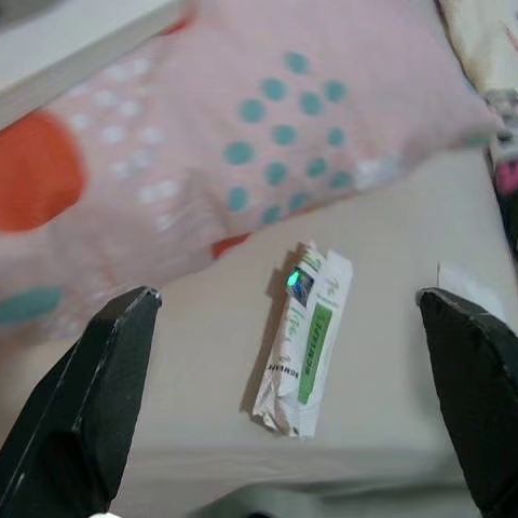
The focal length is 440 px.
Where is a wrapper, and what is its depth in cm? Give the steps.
Pixel: (302, 340)
Edge pixels: (279, 432), (329, 250)
Span in the image = √((329 − 279)² + (432 − 250)²) = 189 px
Real span ≈ 15.7 cm
Depth = focal length × real span ÷ span in the image = 440 × 15.7 ÷ 189 = 36.6 cm
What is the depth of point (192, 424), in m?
0.291
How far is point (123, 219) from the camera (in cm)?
23.0
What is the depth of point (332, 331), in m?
0.362
